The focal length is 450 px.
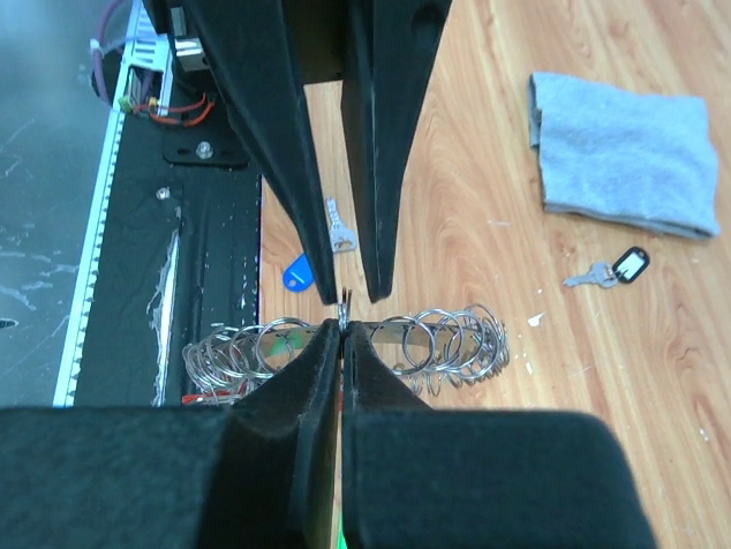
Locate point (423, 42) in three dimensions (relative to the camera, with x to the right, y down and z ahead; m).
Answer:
(0.013, -0.053, 0.102)

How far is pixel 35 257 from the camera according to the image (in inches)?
12.80

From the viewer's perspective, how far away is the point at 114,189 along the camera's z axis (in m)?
0.356

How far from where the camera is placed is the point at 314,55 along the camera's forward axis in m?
0.138

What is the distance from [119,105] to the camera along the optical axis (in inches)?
15.40

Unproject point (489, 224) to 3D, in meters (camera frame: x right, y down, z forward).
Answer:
(0.112, -0.045, 0.407)

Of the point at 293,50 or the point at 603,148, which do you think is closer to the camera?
the point at 293,50

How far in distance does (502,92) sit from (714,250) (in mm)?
264

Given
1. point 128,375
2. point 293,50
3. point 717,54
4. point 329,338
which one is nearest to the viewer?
point 293,50

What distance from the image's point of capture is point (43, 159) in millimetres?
357

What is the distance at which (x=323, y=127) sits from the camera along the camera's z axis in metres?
0.420

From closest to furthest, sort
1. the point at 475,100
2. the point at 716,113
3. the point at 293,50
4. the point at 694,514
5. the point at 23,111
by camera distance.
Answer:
the point at 293,50 < the point at 694,514 < the point at 23,111 < the point at 475,100 < the point at 716,113

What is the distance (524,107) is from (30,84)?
468 mm

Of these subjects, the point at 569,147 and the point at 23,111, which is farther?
the point at 569,147

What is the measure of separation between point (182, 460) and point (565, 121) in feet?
1.584

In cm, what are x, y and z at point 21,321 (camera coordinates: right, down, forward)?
(-23.9, 3.2, 30.7)

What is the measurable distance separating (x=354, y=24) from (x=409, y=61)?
22 millimetres

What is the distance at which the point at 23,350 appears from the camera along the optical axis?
0.300 metres

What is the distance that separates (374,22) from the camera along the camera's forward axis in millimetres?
99

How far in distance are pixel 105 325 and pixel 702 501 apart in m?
0.460

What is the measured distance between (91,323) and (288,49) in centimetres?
29.1

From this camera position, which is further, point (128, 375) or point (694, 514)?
point (694, 514)

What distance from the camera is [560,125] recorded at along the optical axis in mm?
435
